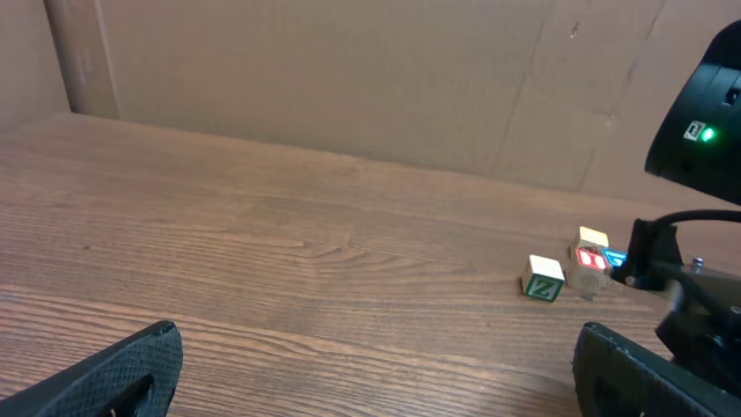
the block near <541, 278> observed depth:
14in
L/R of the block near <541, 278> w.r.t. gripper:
right
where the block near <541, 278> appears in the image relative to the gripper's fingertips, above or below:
above
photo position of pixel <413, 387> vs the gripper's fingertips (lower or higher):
lower
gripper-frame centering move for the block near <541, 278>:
6in right and 6in down
